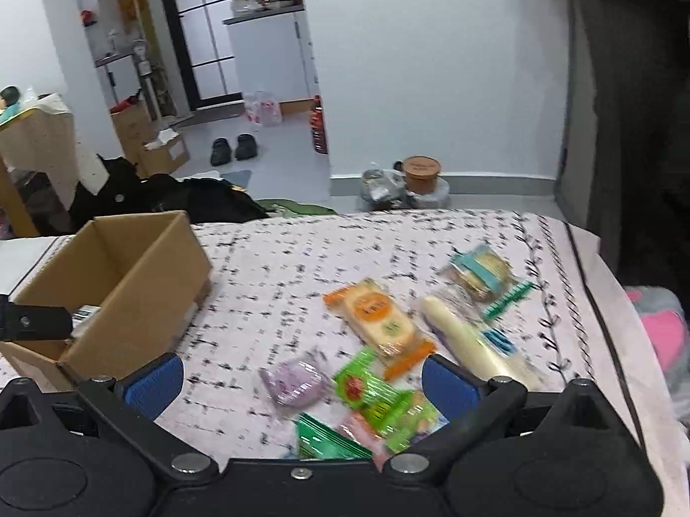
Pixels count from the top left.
[request] Could you check if the green packet located at column 361, row 382 is to the left or right of the open cardboard box located at column 142, row 287 in this image?
[reply] right
[request] If the robot picked up the green packet located at column 361, row 382, which horizontal direction would it need to carry it to reach the white tube?
[reply] right
[request] Pretend the robot grabs the orange cracker pack and brings it to the open cardboard box located at column 142, row 287. Does the gripper carry it left or right in the frame?
[reply] left
[request] hey, in this photo is the green packet located at column 361, row 382 on the left or right side of the teal packet located at column 481, row 270?
[reply] left
[request] Is the purple packet located at column 296, row 382 narrow enough for a parallel gripper with a 0.086 meters stroke?
[reply] Yes.
[request] The purple packet located at column 296, row 382 is the destination. Which way should the teal packet located at column 481, row 270 be pushed: left or right?
[reply] left
[request] Assuming the teal packet located at column 481, row 270 stays put, should the purple packet located at column 296, row 382 be carried down or up in the picture to reach it?
[reply] up
